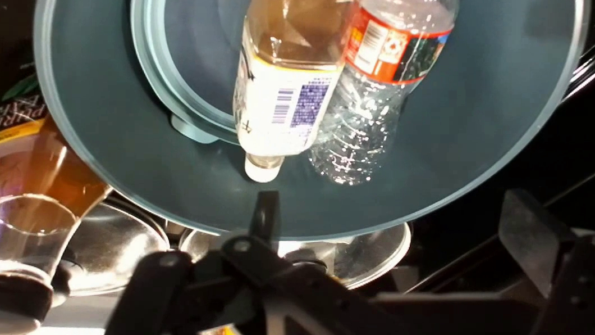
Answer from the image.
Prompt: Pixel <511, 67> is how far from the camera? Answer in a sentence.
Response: The camera is 0.278 metres from pixel <511, 67>.

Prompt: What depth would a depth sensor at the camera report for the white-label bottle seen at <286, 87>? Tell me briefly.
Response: 0.245 metres or so.

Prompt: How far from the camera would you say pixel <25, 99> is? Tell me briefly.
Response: Estimated at 0.272 metres.

